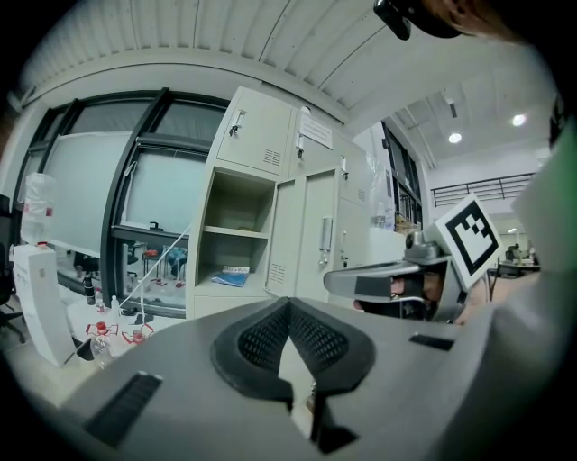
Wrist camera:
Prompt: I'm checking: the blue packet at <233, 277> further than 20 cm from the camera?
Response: yes

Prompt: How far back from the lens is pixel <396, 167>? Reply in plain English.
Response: The camera's distance to pixel <396, 167> comes out to 288.2 cm.

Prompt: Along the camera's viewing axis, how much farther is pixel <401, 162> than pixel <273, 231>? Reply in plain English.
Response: Compared with pixel <273, 231>, pixel <401, 162> is farther from the lens by 271.4 cm.

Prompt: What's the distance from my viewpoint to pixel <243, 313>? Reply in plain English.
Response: From the lens, pixel <243, 313> is about 7.2 cm away.

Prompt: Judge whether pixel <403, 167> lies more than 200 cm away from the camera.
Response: yes

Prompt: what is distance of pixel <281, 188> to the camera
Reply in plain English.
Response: Pixel <281, 188> lies at roughly 51.7 cm from the camera.

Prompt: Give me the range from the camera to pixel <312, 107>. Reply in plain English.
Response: Seen from the camera, pixel <312, 107> lies at a depth of 127.3 cm.

